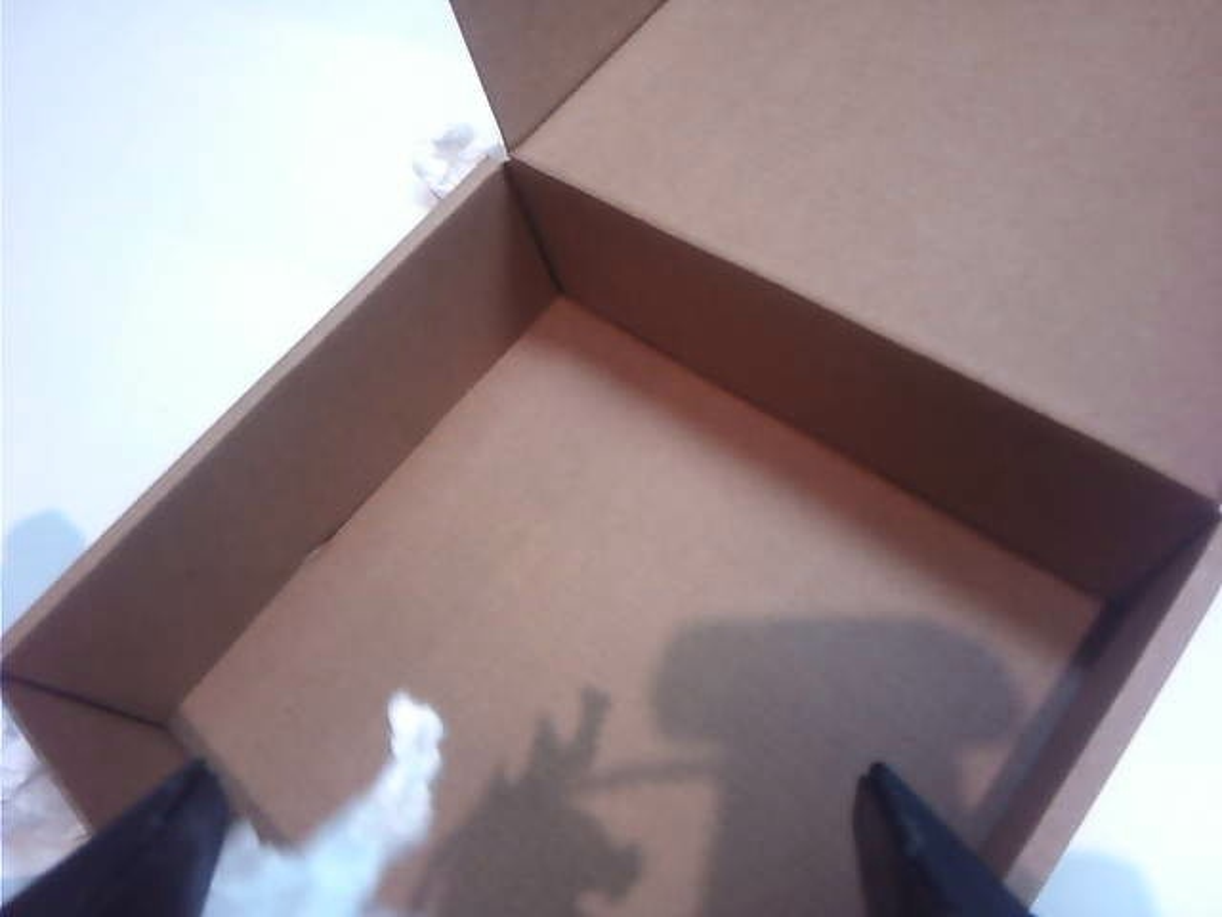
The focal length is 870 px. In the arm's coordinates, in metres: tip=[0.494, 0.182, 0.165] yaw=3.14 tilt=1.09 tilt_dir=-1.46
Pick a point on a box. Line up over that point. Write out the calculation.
Box: at (760, 447)
Where the gripper would land: (696, 889)
Gap right in the picture ≈ 0.022 m
Gap up in the picture ≈ 0.114 m
Picture right, in the arm's axes = (cos(yaw), sin(yaw)) = (cos(3.14), sin(3.14)) = (-1.000, 0.002)
Picture up, in the arm's axes = (-sin(yaw), cos(yaw)) = (-0.002, -1.000)
Move = gap right × picture right + gap up × picture up = 0.022 × (-1.000, 0.002) + 0.114 × (-0.002, -1.000) = (-0.022, -0.114) m
New position = tip + move = (0.494, 0.182) + (-0.022, -0.114) = (0.472, 0.068) m
Distance to move = √((-0.022)² + (-0.114)²) = 0.116 m
Lined up to begin with (within 0.02 m)? 0.116 ≥ 0.02, so no
